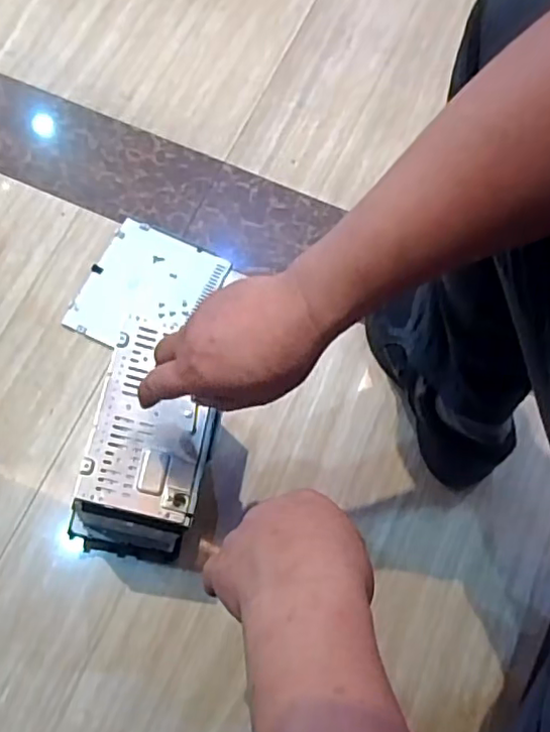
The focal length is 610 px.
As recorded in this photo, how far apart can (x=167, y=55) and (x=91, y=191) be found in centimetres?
26.6

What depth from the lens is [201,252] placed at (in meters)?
0.844

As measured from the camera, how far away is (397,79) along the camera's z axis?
1000 millimetres

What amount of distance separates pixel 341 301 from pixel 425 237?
56mm

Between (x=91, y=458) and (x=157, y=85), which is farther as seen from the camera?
(x=157, y=85)

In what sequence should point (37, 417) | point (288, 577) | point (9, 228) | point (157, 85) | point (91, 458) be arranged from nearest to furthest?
point (288, 577)
point (91, 458)
point (37, 417)
point (9, 228)
point (157, 85)

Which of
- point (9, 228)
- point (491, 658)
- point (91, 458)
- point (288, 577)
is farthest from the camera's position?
point (9, 228)

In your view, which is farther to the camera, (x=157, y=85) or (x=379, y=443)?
(x=157, y=85)

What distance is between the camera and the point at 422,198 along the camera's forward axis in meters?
0.346

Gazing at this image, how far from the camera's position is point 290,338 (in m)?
0.389

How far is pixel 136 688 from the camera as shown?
60.8cm

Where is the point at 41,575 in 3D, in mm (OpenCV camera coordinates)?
(-266, 240, 648)

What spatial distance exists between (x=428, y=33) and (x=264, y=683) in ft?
3.465

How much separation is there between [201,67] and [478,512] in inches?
29.55

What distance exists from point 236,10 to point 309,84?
0.171m

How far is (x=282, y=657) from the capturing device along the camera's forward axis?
24.1 cm

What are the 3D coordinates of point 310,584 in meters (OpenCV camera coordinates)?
(0.015, 0.100, 0.269)

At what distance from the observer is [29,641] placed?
617mm

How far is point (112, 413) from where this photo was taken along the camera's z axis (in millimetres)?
525

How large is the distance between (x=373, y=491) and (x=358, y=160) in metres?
0.478

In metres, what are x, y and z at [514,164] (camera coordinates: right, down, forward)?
(0.111, -0.092, 0.322)

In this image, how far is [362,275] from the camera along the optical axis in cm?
36.4

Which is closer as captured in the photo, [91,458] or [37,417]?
[91,458]
